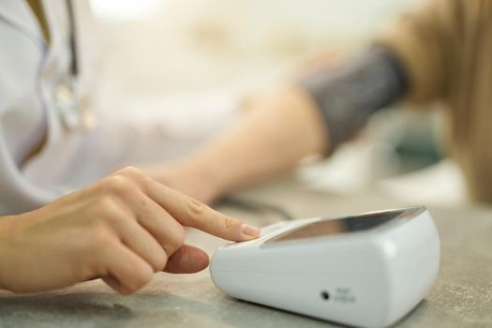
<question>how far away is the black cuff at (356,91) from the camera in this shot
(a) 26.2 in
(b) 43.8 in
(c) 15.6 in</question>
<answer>(b) 43.8 in</answer>
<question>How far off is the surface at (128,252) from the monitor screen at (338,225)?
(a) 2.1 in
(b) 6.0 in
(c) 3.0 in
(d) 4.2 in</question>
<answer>(b) 6.0 in</answer>
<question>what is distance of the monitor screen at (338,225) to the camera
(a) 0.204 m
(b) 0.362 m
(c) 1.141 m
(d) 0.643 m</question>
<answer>(d) 0.643 m</answer>
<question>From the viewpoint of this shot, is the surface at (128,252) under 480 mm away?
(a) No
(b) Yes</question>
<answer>(a) No</answer>
